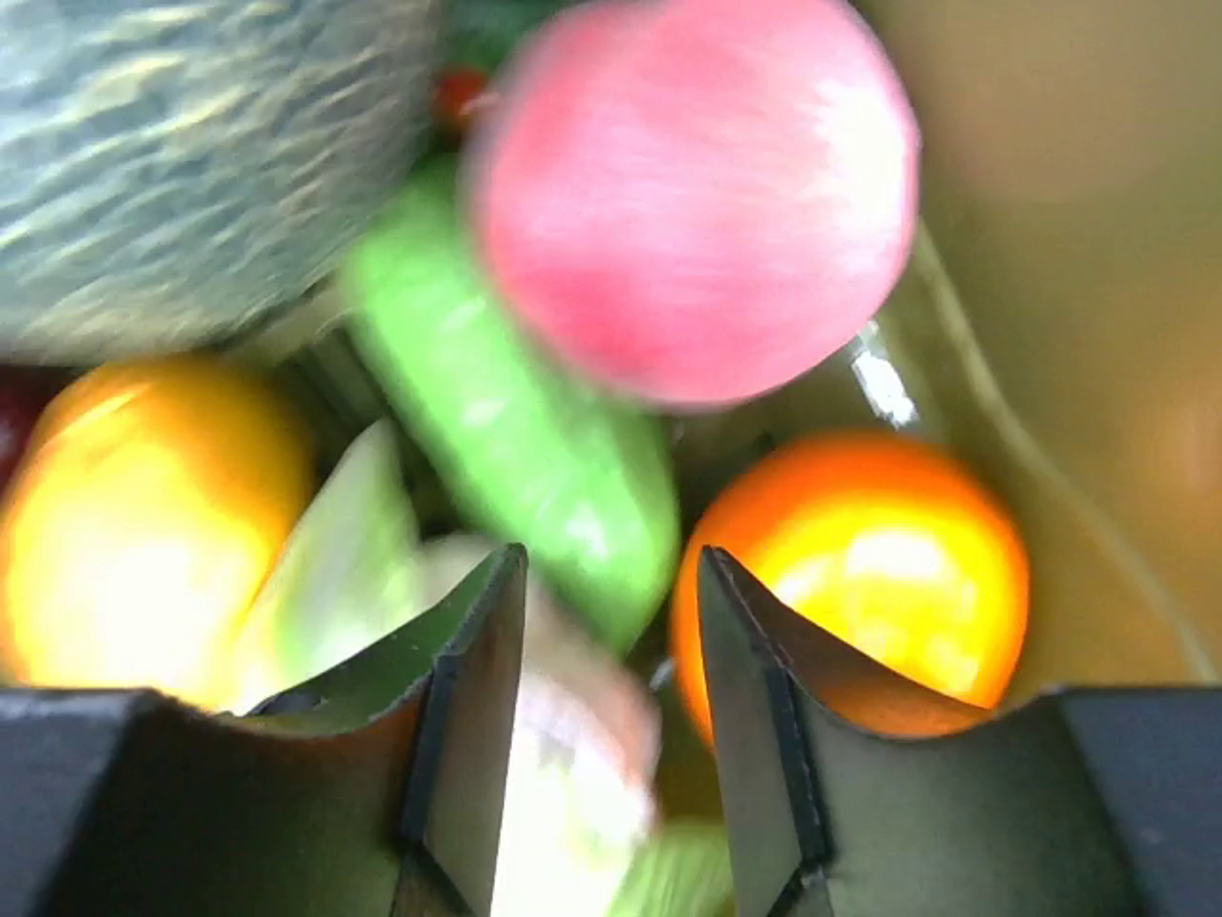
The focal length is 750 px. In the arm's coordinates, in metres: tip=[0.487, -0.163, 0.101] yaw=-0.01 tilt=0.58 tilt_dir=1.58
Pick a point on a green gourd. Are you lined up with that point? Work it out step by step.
Green gourd: pixel (548, 463)
Going straight down, the gripper lands at: (611, 526)
Gap right in the picture ≈ -0.013 m
Gap up in the picture ≈ 0.016 m
Picture right, in the arm's axes = (cos(yaw), sin(yaw)) = (cos(-0.01), sin(-0.01)) = (1.000, -0.010)
Picture up, in the arm's axes = (-sin(yaw), cos(yaw)) = (0.010, 1.000)
Move = gap right × picture right + gap up × picture up = -0.013 × (1.000, -0.010) + 0.016 × (0.010, 1.000) = (-0.013, 0.016) m
Goal = tip + move = (0.487, -0.163) + (-0.013, 0.016) = (0.474, -0.147) m
Distance to move = √((-0.013)² + 0.016²) = 0.021 m
Lined up (within 0.02 m)? 0.021 ≥ 0.02, so no
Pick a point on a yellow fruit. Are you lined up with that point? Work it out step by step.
Yellow fruit: pixel (163, 486)
Going straight down, the gripper lands at: (611, 526)
Gap right in the picture ≈ -0.095 m
Gap up in the picture ≈ 0.012 m
Picture right, in the arm's axes = (cos(yaw), sin(yaw)) = (cos(-0.01), sin(-0.01)) = (1.000, -0.010)
Picture up, in the arm's axes = (-sin(yaw), cos(yaw)) = (0.010, 1.000)
Move = gap right × picture right + gap up × picture up = -0.095 × (1.000, -0.010) + 0.012 × (0.010, 1.000) = (-0.095, 0.013) m
Goal = tip + move = (0.487, -0.163) + (-0.095, 0.013) = (0.392, -0.150) m
Distance to move = √((-0.095)² + 0.013²) = 0.096 m
Lined up (within 0.02 m)? 0.096 ≥ 0.02, so no
